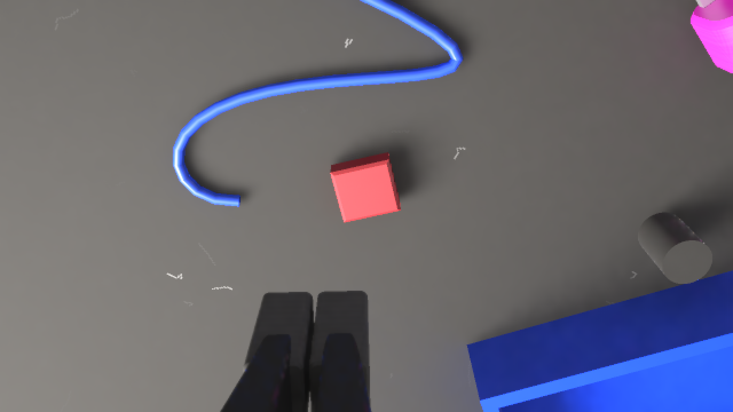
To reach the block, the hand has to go right.
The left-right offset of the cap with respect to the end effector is 15 cm right.
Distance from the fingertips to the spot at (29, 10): 23 cm.
